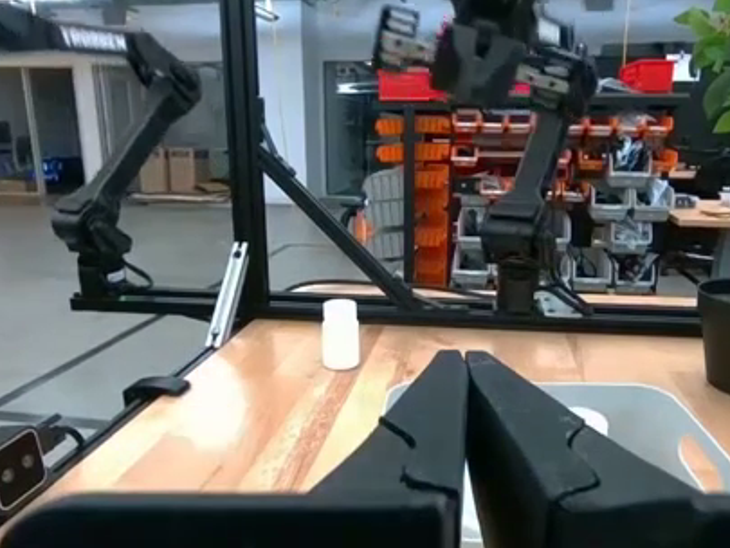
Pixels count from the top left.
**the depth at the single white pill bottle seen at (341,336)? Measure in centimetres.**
Close to 64.0 centimetres.

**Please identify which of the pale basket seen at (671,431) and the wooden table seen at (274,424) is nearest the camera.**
Closer: the pale basket

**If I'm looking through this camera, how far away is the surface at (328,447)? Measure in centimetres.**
Its depth is about 49.0 centimetres.

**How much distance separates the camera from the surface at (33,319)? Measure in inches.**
134.4 inches or so.

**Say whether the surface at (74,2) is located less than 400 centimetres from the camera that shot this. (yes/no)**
No.

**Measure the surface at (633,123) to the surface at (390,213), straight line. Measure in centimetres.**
roughly 116.5 centimetres

